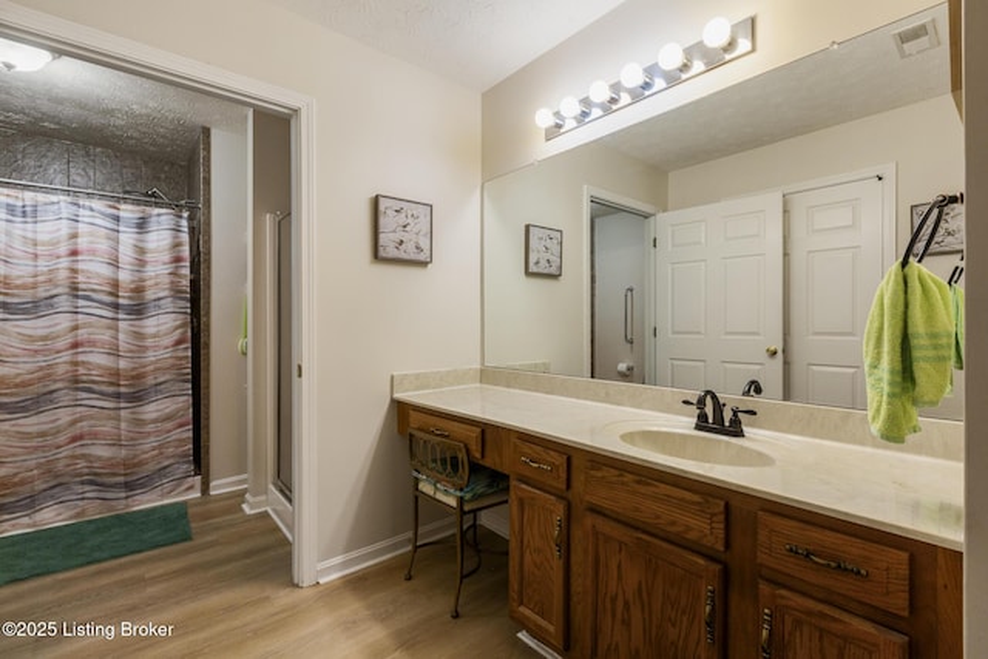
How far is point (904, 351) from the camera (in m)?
0.955
